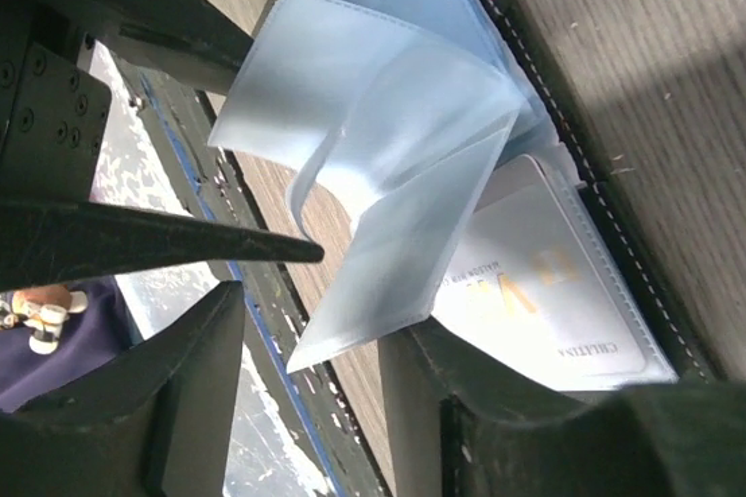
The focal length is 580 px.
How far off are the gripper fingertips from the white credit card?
I estimate 5.7 centimeters.
